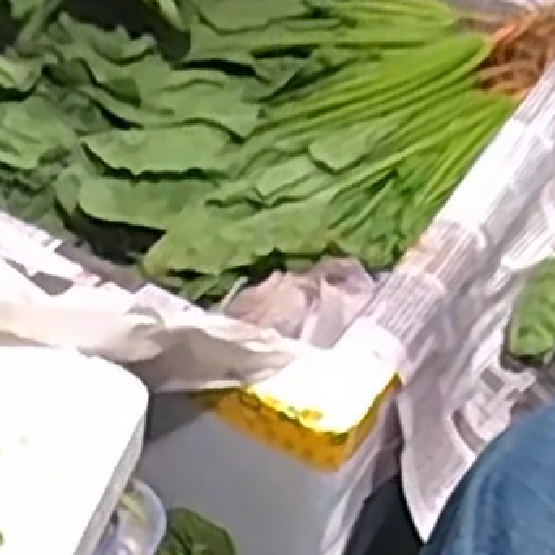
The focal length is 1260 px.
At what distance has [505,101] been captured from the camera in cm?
91.9

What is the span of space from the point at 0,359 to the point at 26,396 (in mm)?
23

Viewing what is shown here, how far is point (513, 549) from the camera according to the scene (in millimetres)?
469

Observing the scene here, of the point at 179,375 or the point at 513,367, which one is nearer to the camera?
the point at 179,375

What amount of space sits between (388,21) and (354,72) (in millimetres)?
77

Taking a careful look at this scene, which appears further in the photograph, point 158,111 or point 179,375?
point 158,111

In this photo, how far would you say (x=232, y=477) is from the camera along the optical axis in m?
0.762

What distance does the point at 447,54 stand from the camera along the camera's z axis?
0.906 metres

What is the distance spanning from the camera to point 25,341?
0.567m

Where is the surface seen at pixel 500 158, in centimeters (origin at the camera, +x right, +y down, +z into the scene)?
(13.9, -7.4, 82.8)

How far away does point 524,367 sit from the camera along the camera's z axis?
806 mm

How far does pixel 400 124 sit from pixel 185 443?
284 mm

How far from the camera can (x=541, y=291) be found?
826 mm

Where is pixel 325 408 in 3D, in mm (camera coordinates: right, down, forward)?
(24, 66, 644)

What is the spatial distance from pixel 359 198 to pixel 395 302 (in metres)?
0.157

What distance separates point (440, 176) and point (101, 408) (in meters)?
0.370

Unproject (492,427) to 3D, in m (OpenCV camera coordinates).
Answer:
(0.133, 0.094, 0.804)

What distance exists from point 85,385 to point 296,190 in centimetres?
28.2

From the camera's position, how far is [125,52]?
0.863 m

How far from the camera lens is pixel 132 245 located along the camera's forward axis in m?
0.831
